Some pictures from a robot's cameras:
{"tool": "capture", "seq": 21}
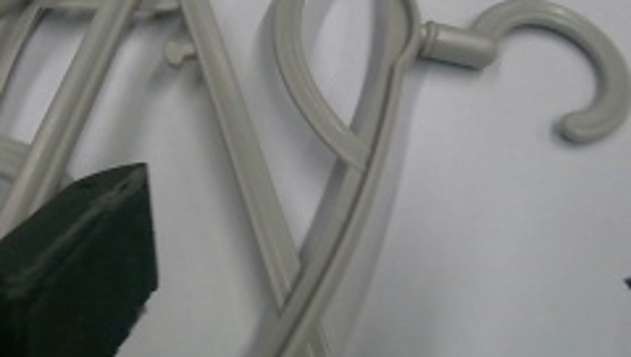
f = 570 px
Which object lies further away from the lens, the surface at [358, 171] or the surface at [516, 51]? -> The surface at [516, 51].
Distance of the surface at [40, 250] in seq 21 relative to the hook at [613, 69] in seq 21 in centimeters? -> 21.5 cm.
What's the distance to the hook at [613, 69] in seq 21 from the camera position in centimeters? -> 21.5 cm.
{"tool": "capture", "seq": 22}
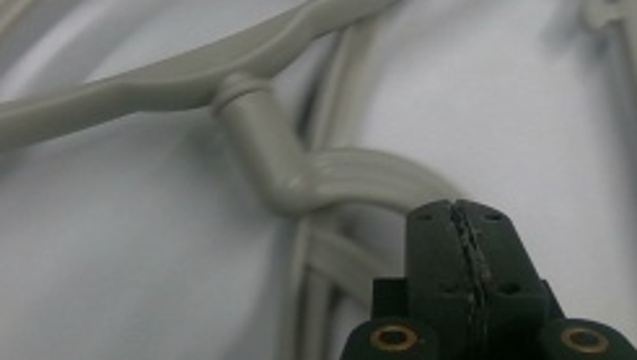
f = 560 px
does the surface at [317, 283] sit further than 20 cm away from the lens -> Nope.
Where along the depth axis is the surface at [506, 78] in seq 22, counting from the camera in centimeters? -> 15.0 cm.
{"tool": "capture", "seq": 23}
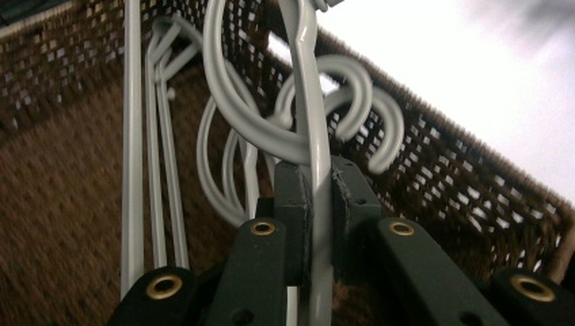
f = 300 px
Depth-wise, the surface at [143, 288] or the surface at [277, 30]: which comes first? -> The surface at [143, 288].
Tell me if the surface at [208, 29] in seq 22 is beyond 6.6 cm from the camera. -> Yep.
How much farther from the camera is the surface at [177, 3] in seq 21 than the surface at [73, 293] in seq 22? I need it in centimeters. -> 8.7 cm.
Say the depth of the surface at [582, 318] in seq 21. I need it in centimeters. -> 17.0 cm.
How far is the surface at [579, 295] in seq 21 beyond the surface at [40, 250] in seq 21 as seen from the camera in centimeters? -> 10.3 cm.
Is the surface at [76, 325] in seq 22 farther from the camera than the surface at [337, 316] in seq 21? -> Nope.
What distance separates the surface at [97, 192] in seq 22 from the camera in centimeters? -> 14.0 cm.
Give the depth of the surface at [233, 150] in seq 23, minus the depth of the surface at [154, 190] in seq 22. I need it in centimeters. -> 13.2 cm.
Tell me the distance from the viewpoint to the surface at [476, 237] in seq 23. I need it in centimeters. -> 20.8 cm.
